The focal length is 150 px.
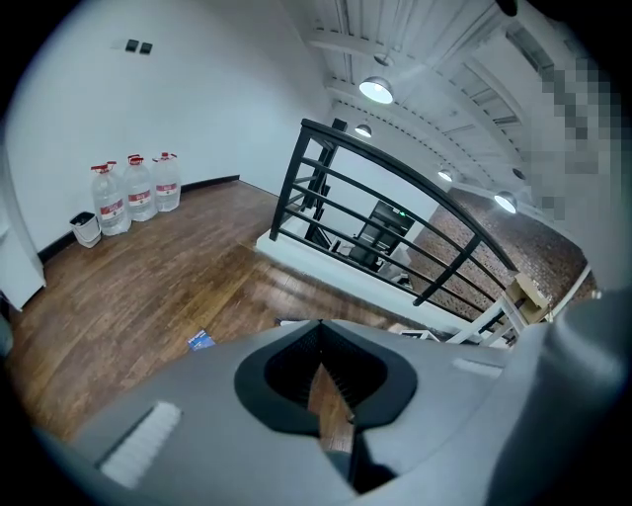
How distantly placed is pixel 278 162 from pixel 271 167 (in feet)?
1.084

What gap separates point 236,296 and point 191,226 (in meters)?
0.803

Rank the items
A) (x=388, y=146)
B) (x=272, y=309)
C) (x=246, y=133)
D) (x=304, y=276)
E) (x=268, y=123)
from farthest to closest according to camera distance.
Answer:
(x=388, y=146) → (x=268, y=123) → (x=246, y=133) → (x=304, y=276) → (x=272, y=309)

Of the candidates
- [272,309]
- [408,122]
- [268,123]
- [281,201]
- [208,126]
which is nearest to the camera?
[272,309]

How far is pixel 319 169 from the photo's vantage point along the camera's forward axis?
872mm

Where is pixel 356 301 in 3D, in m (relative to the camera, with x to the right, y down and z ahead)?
(0.326, 0.430, 1.142)

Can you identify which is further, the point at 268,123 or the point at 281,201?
the point at 268,123

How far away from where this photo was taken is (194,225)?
1.065 meters

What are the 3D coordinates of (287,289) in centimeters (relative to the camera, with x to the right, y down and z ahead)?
(-19.7, 27.7, 99.2)

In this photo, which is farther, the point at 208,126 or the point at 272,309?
the point at 208,126

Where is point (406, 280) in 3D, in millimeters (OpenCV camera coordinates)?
(3416, 1200, 5116)

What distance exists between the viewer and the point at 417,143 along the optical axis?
4.143m

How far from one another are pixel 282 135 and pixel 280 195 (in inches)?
116.38

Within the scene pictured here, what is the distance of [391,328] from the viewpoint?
1.032 meters

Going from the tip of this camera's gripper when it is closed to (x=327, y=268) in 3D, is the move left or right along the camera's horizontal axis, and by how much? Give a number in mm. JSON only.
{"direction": "right", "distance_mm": 79}

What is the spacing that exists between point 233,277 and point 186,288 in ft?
0.969

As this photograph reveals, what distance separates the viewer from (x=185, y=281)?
700mm

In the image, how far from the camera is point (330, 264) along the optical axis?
123.1cm

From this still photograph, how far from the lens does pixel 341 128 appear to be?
1.506 meters

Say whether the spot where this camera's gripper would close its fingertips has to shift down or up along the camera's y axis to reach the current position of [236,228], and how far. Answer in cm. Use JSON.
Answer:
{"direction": "up", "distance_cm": 23.7}

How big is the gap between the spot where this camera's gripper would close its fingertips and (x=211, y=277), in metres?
0.969

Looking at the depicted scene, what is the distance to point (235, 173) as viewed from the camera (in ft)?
7.167

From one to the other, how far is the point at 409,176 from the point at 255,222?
4.569 ft

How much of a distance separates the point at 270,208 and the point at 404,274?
18.544 feet

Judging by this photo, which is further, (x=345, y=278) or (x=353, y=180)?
(x=345, y=278)

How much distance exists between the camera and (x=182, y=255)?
81.1 centimetres

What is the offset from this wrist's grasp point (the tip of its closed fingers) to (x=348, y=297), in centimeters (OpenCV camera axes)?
(24.4, 34.1, 103.5)
